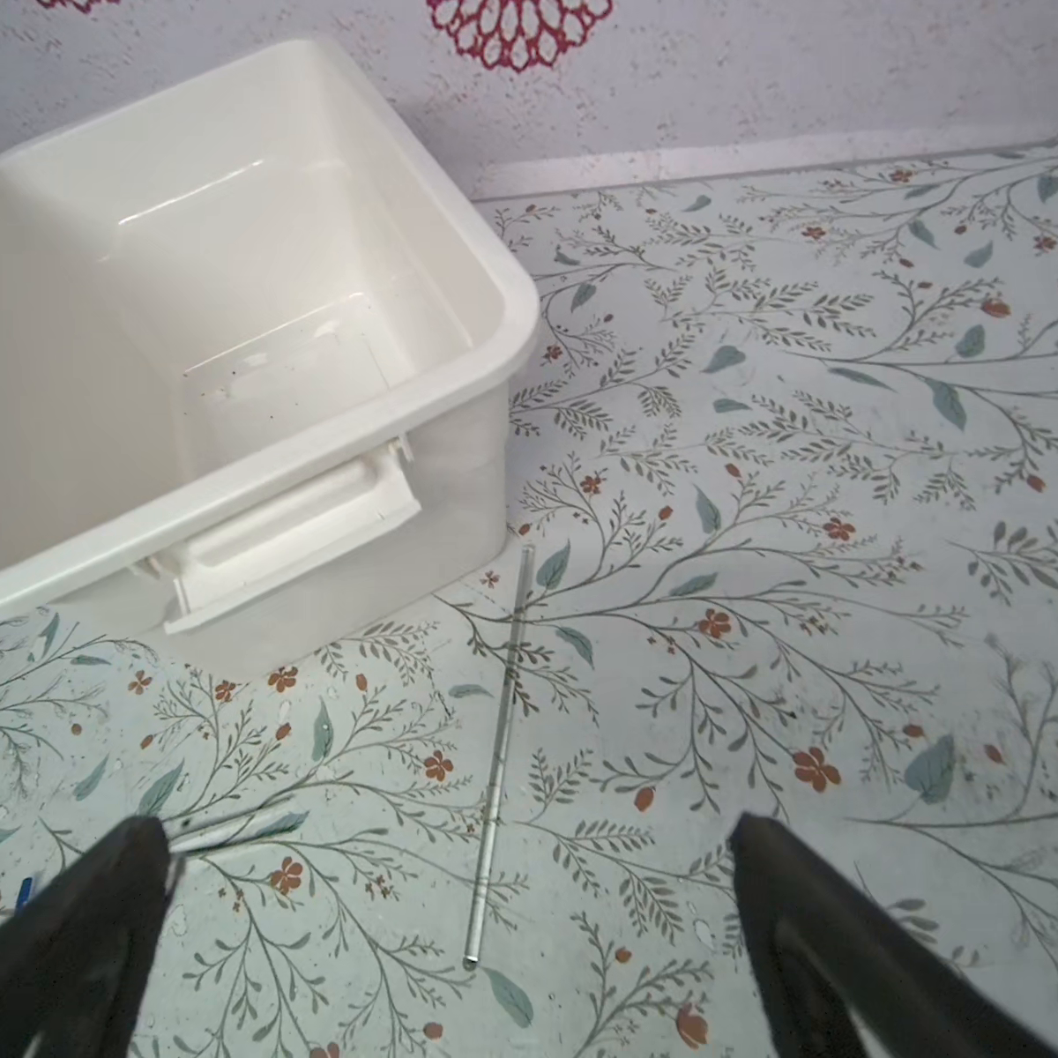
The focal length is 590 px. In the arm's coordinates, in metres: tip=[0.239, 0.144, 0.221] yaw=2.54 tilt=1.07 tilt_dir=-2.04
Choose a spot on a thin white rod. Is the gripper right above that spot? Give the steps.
Thin white rod: at (499, 750)
Spot straight below the gripper: (554, 905)
Offset right in the image ≈ -0.021 m
Offset up in the image ≈ 0.064 m
Image right, in the arm's axes = (cos(yaw), sin(yaw)) = (cos(2.54), sin(2.54)) = (-0.824, 0.566)
Image up, in the arm's axes = (-sin(yaw), cos(yaw)) = (-0.566, -0.824)
Move = offset right · image right + offset up · image up = -0.021 · (-0.824, 0.566) + 0.064 · (-0.566, -0.824) = (-0.019, -0.065) m
Target = tip + move = (0.239, 0.144) + (-0.019, -0.065) = (0.220, 0.079) m
Distance to move = √((-0.019)² + (-0.065)²) = 0.068 m
Lined up (within 0.02 m)? 0.068 ≥ 0.02, so no
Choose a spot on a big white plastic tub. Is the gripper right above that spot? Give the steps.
Big white plastic tub: at (208, 302)
Spot straight below the gripper: (554, 905)
Offset right in the image ≈ -0.220 m
Offset up in the image ≈ 0.366 m
Image right, in the arm's axes = (cos(yaw), sin(yaw)) = (cos(2.54), sin(2.54)) = (-0.824, 0.566)
Image up, in the arm's axes = (-sin(yaw), cos(yaw)) = (-0.566, -0.824)
Move = offset right · image right + offset up · image up = -0.220 · (-0.824, 0.566) + 0.366 · (-0.566, -0.824) = (-0.026, -0.426) m
Target = tip + move = (0.239, 0.144) + (-0.026, -0.426) = (0.213, -0.282) m
Distance to move = √((-0.026)² + (-0.426)²) = 0.427 m
Lined up (within 0.02 m)? 0.427 ≥ 0.02, so no
